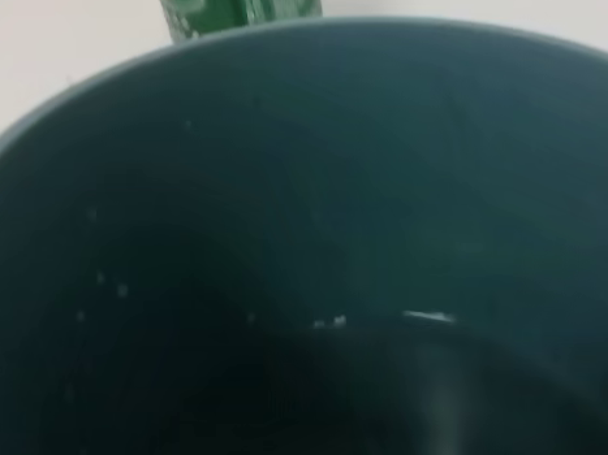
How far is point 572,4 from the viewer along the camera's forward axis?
34.4 centimetres

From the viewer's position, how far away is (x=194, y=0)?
0.281m

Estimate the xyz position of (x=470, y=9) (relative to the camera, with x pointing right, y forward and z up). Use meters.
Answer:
(0.075, 0.352, 0.098)

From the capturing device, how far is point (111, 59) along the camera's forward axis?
0.353m

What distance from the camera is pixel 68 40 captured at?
37.2 cm

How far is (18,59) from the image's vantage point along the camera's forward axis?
362 mm

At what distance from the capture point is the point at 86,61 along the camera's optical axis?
1.160 feet

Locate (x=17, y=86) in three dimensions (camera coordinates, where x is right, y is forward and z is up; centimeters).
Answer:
(-12.1, 34.2, 6.0)

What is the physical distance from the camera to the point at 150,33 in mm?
370

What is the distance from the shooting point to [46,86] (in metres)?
0.340

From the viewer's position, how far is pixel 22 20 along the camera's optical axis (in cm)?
39.5

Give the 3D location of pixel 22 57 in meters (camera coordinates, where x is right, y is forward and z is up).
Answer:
(-0.126, 0.363, 0.076)
